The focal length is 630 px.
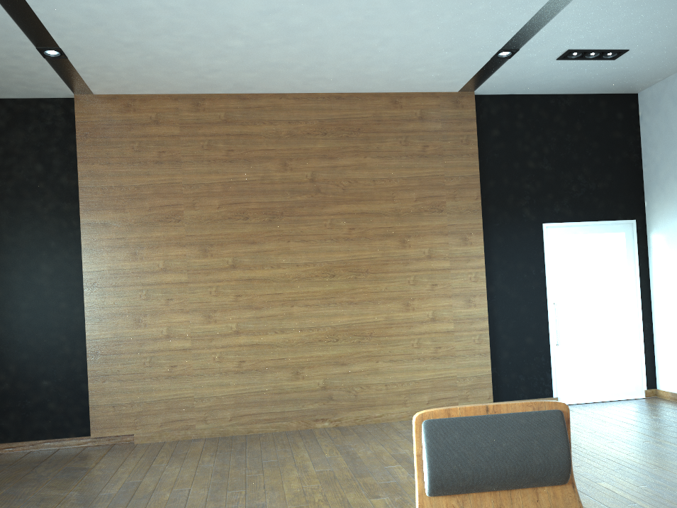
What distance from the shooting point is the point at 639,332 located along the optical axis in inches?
298

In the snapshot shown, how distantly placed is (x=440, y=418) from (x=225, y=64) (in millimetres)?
5301

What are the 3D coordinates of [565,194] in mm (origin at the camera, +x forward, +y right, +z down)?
(7573, 2718, -715)

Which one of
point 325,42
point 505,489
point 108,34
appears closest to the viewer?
point 505,489

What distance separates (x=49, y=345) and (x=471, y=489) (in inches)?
241

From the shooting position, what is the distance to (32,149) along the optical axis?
6.72m

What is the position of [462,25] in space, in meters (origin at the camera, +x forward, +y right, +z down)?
(5.58, 1.08, -1.98)

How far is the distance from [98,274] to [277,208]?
6.64 feet

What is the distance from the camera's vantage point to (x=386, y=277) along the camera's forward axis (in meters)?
7.07

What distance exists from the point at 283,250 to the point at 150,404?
7.11ft

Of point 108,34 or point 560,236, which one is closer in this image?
point 108,34

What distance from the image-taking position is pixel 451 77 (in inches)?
271

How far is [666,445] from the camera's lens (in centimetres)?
529

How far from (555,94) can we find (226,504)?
6002mm

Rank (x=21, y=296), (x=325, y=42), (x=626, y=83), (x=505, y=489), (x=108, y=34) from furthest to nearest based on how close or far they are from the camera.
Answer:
(x=626, y=83) > (x=21, y=296) > (x=325, y=42) > (x=108, y=34) > (x=505, y=489)

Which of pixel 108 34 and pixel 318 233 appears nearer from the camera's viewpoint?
pixel 108 34

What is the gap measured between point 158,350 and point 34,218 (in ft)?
6.26

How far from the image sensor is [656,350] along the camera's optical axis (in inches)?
297

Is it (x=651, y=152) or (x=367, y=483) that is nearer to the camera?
(x=367, y=483)

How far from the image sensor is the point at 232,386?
265 inches

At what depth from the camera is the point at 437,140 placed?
287 inches

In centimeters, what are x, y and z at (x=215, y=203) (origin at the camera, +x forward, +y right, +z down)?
(686, -134, -54)

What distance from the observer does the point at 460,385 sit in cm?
710
